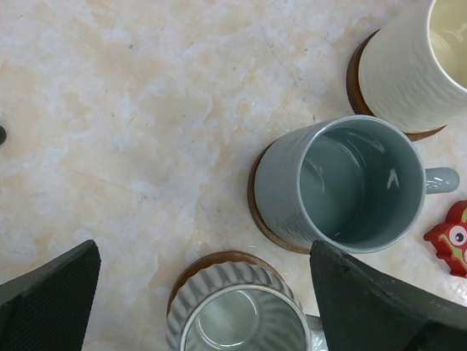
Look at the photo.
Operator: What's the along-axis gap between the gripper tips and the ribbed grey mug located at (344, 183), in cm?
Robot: About 14 centimeters
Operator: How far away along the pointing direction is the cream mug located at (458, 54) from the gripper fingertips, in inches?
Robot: About 9 inches
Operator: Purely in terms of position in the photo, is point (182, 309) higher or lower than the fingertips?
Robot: Lower
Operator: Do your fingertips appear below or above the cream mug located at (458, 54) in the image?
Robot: Below
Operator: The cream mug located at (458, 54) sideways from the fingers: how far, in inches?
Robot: Right 9 inches
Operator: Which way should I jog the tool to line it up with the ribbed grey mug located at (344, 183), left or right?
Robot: Right
